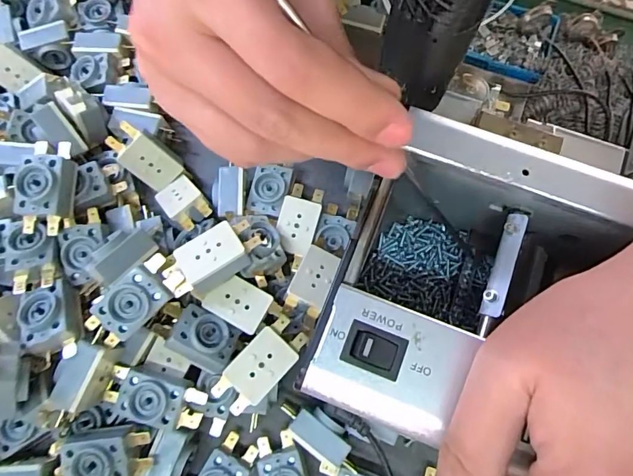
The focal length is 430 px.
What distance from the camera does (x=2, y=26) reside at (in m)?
0.34

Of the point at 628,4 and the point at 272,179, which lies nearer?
the point at 272,179

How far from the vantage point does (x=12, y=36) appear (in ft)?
1.09

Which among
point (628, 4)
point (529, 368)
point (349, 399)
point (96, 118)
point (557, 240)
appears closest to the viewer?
point (529, 368)

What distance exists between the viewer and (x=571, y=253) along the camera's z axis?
0.657ft

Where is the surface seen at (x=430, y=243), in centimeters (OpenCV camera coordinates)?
(6.2, 0.3, 23.4)

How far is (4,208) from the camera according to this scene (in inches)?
11.04

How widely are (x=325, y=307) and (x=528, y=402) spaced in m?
0.07

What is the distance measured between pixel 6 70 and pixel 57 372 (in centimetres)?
22.8

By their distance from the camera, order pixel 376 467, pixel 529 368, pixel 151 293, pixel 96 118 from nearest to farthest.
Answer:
pixel 529 368
pixel 151 293
pixel 376 467
pixel 96 118

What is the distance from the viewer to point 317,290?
26.8cm

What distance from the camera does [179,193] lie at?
0.986ft

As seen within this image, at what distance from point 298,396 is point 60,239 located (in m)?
0.18

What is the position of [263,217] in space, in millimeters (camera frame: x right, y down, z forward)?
(-36, -14, 294)

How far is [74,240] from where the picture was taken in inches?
10.72

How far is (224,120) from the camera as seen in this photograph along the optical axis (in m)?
0.15

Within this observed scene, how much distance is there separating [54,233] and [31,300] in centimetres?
4.2

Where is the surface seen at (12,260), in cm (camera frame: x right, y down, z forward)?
(-18.1, 1.3, 25.6)

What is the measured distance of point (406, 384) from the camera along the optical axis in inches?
6.07

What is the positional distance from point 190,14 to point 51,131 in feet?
0.70

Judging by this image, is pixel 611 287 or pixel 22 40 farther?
pixel 22 40

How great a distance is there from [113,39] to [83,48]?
2.3 centimetres

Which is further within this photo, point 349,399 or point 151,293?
point 151,293
